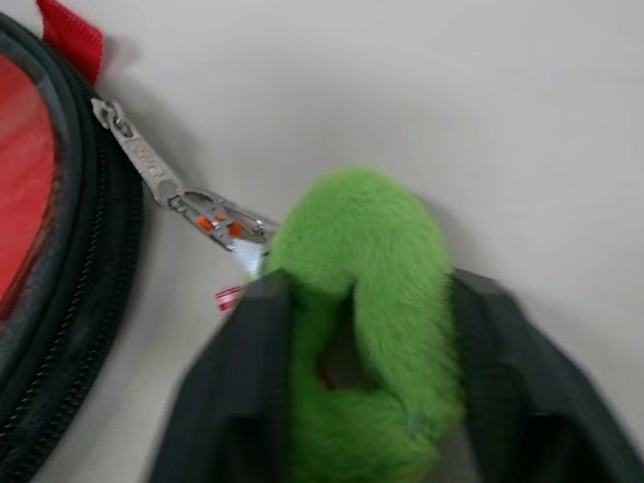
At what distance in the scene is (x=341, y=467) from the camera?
0.247 feet

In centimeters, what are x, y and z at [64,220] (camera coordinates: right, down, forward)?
(-6.1, -0.5, 10.8)

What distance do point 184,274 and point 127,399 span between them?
0.104 ft

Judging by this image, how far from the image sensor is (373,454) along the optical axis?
0.075 meters

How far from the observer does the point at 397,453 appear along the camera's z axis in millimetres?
75

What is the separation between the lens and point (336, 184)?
9.8cm

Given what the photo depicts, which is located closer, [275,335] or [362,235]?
[275,335]

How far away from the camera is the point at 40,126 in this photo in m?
0.122

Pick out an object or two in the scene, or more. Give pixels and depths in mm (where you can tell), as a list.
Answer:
- case [21,199]: 114 mm
- short metal chain [214,215]
- fuzzy green ball [360,280]: 91 mm

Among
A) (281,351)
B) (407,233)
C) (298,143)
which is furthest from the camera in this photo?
(298,143)

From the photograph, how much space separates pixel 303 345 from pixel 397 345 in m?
0.018

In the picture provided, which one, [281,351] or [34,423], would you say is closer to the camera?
[281,351]

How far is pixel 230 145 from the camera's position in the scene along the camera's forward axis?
5.16 inches

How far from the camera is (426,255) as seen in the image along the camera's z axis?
0.090m

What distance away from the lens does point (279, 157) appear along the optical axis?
12.9 cm

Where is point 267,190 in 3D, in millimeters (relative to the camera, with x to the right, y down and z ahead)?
(-15, -14, 124)

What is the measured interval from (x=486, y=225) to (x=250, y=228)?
60 mm

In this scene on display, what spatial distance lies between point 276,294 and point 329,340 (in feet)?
0.066
